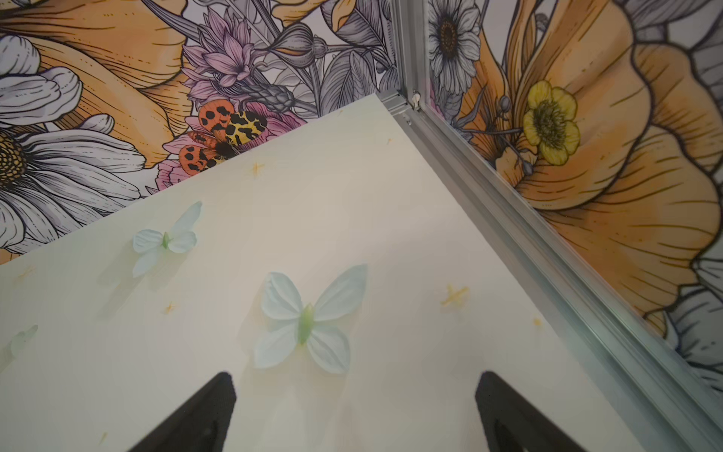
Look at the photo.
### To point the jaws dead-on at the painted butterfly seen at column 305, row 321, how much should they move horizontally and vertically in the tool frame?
46 millimetres to the left, 77 millimetres down

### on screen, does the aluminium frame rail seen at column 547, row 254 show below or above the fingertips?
above

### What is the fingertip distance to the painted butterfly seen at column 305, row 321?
approximately 136 millimetres

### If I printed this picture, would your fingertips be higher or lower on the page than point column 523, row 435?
higher

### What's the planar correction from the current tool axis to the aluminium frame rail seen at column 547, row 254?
167 millimetres to the right, 29 millimetres down

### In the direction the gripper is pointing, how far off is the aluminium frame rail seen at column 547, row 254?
approximately 130 millimetres

